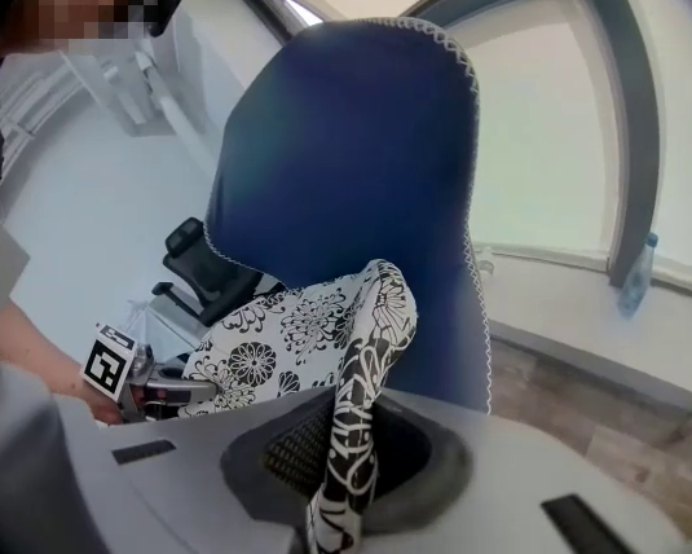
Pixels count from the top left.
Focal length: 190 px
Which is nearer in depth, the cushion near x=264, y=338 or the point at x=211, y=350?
The point at x=211, y=350.
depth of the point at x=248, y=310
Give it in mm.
304 millimetres.
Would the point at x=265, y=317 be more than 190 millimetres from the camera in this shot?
Yes.
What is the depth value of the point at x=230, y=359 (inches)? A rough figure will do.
10 inches.
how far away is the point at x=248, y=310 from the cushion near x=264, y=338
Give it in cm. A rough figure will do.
6 centimetres.
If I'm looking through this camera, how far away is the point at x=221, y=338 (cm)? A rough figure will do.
25 centimetres.
